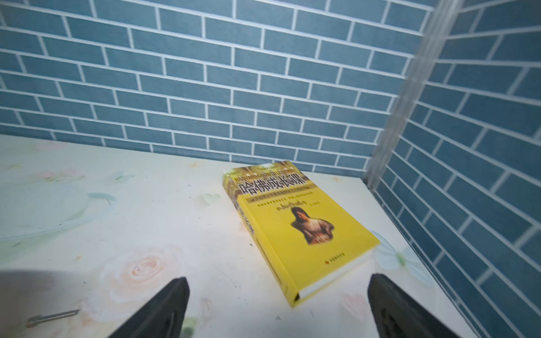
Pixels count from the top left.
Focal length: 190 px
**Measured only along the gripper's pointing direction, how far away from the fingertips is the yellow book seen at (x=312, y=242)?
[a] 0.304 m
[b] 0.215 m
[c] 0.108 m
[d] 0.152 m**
[d] 0.152 m

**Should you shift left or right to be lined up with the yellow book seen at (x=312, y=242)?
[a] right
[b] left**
[a] right

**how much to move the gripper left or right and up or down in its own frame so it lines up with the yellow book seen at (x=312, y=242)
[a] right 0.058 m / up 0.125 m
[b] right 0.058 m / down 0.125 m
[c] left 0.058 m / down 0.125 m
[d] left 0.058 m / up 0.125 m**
[b] right 0.058 m / down 0.125 m

